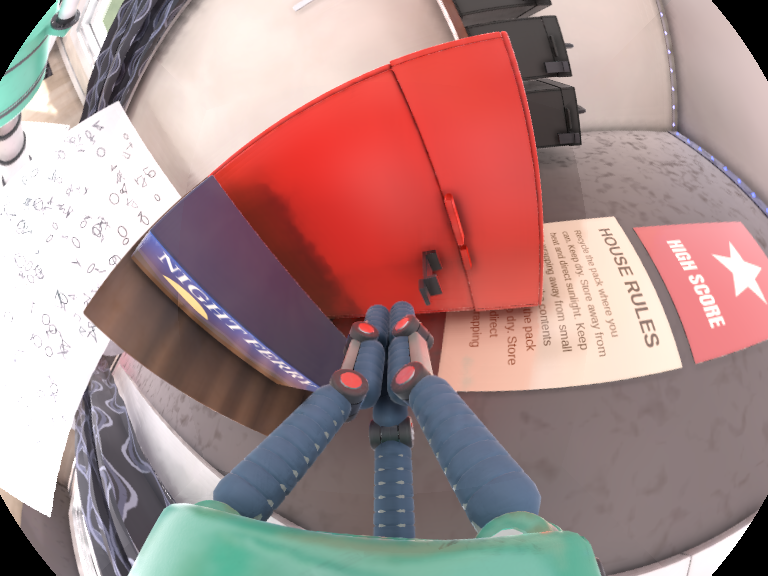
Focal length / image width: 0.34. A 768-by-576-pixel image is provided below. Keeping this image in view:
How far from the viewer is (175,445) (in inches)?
11.32

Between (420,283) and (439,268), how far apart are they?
38 millimetres

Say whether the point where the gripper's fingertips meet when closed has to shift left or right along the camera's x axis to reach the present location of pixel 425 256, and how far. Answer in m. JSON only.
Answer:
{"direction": "right", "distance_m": 0.030}

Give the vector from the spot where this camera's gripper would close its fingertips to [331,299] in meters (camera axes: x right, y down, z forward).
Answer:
(-0.066, -0.011, 0.141)

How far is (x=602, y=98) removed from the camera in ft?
1.249

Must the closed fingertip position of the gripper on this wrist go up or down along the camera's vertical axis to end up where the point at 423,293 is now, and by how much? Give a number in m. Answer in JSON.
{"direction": "up", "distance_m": 0.020}

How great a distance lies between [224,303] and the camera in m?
0.145

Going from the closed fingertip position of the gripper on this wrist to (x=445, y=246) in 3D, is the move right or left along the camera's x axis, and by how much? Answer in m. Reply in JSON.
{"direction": "right", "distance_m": 0.046}

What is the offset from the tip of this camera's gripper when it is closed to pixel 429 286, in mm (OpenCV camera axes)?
(30, -25, 34)

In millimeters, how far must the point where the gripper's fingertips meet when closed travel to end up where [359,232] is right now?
92

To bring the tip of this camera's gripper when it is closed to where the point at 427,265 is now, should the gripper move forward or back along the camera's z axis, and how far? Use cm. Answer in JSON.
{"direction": "forward", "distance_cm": 4.4}

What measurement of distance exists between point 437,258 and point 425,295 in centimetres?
3.9

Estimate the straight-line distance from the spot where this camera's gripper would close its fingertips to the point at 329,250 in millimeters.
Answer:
113

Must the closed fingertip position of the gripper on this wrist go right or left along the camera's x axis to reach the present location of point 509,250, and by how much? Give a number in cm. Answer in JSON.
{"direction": "right", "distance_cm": 9.5}

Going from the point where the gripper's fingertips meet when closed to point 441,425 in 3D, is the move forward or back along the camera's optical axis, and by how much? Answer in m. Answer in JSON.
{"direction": "back", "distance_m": 0.103}

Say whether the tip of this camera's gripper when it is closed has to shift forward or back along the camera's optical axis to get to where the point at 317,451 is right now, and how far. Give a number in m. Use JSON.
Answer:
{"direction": "back", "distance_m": 0.097}

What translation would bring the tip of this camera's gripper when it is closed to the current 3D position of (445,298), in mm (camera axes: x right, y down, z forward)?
(57, -14, 91)

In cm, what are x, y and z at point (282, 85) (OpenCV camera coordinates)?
(-30.1, -60.0, 57.6)

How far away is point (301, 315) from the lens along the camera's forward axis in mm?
207
